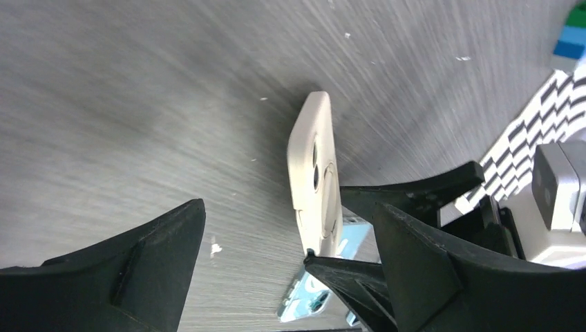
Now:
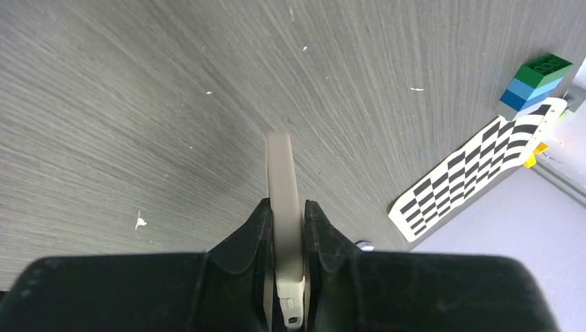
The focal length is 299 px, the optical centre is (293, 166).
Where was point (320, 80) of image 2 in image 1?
[366, 66]
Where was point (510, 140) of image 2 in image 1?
[571, 98]
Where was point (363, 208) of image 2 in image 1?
hidden
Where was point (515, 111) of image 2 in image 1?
[573, 60]
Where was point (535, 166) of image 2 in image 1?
out of view
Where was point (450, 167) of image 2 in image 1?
[511, 140]
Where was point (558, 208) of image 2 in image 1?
out of view
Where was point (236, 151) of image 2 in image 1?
hidden
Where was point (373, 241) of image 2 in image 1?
hidden
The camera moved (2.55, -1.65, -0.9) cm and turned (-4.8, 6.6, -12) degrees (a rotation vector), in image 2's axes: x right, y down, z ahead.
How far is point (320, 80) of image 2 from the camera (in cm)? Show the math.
In image 1: (366, 66)
Lens distortion: small
With the camera's turn undone = (366, 66) rotated by (4.8, -6.6, 12) degrees = (354, 55)
Parallax in x = 354 - 320 = 34 px
Pixels from centre = 354 - 293 = 61 px
Depth = (focal length × move right - pixels from centre × move ahead) / parallax = (299 × 2.55 - 61 × (-0.9)) / 34 = (762.45 - (-54.9)) / 34 = 817.35 / 34 = 24.0 cm
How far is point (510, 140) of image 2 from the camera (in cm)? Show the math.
In image 1: (571, 98)
Lens distortion: small
With the camera's turn undone = (571, 98) rotated by (4.8, -6.6, 12) degrees = (526, 131)
Parallax in x = 526 - 510 = 16 px
Pixels from centre = 526 - 293 = 233 px
Depth = (focal length × move right - pixels from centre × move ahead) / parallax = (299 × 2.55 - 233 × (-0.9)) / 16 = (762.45 - (-209.7)) / 16 = 972.15 / 16 = 60.8 cm
